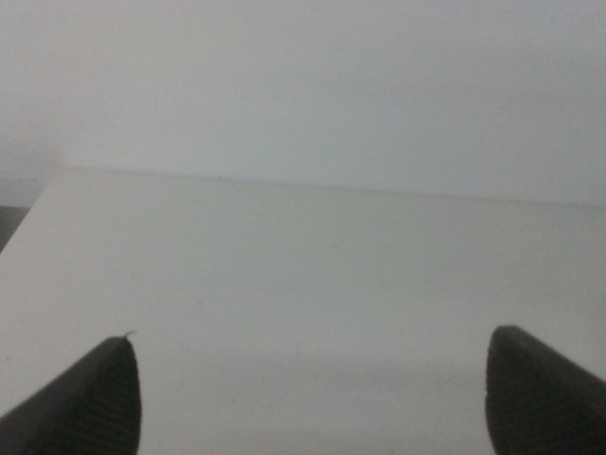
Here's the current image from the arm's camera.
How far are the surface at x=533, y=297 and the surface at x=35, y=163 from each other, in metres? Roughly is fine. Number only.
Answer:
0.53
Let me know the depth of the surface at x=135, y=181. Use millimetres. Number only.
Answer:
616
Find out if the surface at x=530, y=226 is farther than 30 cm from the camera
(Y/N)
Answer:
Y
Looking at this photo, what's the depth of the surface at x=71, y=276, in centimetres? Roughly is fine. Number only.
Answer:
47
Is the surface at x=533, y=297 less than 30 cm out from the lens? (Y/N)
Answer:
N
